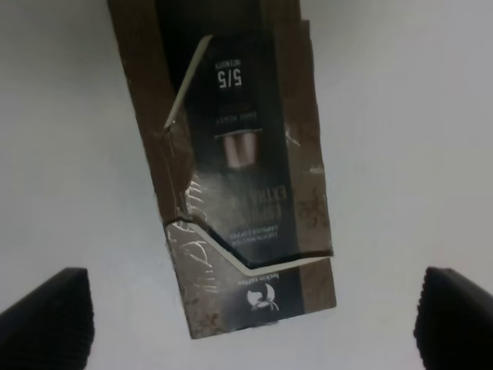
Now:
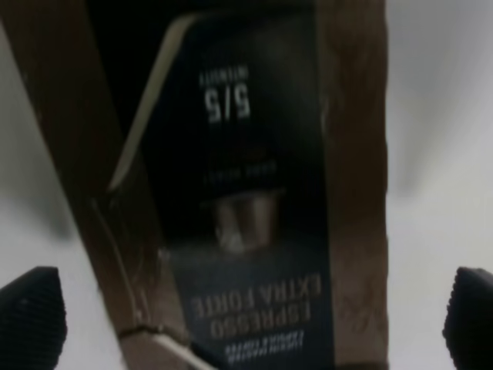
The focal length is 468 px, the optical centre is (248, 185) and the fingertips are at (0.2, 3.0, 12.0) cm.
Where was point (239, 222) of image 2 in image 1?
[236, 147]
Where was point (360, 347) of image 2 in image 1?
[313, 238]
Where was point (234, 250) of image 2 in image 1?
[234, 166]
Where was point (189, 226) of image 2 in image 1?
[209, 150]
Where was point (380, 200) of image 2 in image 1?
[317, 138]
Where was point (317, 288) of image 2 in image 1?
[284, 195]
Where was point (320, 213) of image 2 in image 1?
[282, 145]
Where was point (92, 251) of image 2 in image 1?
[153, 168]
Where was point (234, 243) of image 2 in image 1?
[234, 161]
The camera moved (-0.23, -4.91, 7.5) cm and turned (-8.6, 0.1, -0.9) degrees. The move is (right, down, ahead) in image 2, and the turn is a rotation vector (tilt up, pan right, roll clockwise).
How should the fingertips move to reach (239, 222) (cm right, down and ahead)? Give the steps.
Same point in image 1: (236, 147)
Lens distortion: small
Corrected for the turn = (236, 147) rotated by (8.6, -0.1, 0.9) degrees = (236, 75)
Parallax in y = 75 - 222 = -147 px
Pixels from centre = 75 - 185 = -110 px
Depth = (focal length * move down - pixels from centre * move ahead) / parallax = (468 * (-4.91) - (-110) * 7.5) / (-147) = (-2297.88 - (-825)) / (-147) = -1472.88 / (-147) = 10.0 cm
Right of the camera = (x - centre x) * depth / focal length = (239 - 248) * 10.0 / 468 = -0.2 cm
Down from the camera = (y - centre y) * depth / focal length = (222 - 185) * 10.0 / 468 = 0.8 cm
Offset = (right, down, depth) - fingertips = (-0.2, 0.8, 10.0) - (0.2, 3.0, 12.0) = (-0.4, -2.2, -2.0) cm
Would the fingertips close on that exact spot? no
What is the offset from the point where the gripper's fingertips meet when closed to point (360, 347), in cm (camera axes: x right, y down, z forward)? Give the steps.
Same point in image 1: (313, 238)
Lens distortion: small
Corrected for the turn = (313, 238) rotated by (8.6, -0.1, 0.9) degrees = (312, 169)
Parallax in y = 169 - 347 = -178 px
Pixels from centre = 169 - 185 = -16 px
Depth = (focal length * move down - pixels from centre * move ahead) / parallax = (468 * (-4.91) - (-16) * 7.5) / (-178) = (-2297.88 - (-120)) / (-178) = -2177.88 / (-178) = 12.2 cm
Right of the camera = (x - centre x) * depth / focal length = (360 - 248) * 12.2 / 468 = 2.9 cm
Down from the camera = (y - centre y) * depth / focal length = (347 - 185) * 12.2 / 468 = 4.2 cm
Offset = (right, down, depth) - fingertips = (2.9, 4.2, 12.2) - (0.2, 3.0, 12.0) = (2.7, 1.2, 0.2) cm
Would the fingertips close on that exact spot? maybe
